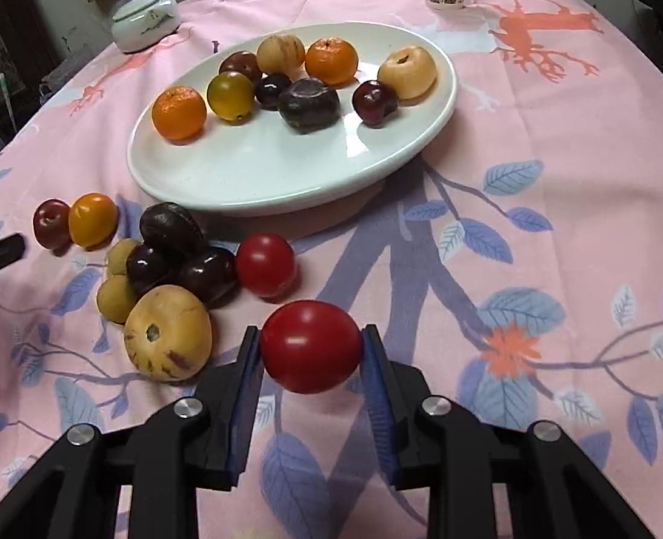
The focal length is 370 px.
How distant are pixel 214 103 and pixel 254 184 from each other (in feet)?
0.302

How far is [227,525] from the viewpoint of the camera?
127 millimetres

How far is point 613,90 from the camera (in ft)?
0.734

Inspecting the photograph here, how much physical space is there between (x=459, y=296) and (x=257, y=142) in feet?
0.590

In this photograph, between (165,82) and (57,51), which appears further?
(57,51)

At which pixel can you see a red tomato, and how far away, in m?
[310,354], 0.107 m

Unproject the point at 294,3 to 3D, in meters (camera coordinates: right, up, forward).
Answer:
(-0.052, 0.405, 0.464)

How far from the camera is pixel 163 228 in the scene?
0.182 m

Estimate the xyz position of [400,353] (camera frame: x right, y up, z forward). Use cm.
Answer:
(3.1, -3.7, 16.2)

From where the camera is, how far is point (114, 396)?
0.552ft

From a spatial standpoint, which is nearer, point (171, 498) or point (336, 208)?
point (171, 498)

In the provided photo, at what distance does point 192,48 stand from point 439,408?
54.7 centimetres

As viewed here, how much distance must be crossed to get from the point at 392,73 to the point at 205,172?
0.502ft

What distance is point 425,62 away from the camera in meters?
0.231

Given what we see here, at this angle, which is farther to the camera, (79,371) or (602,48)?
(602,48)

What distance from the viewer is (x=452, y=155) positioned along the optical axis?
22.2 centimetres

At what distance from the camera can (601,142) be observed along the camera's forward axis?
198mm

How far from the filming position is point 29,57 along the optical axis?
1.034 metres
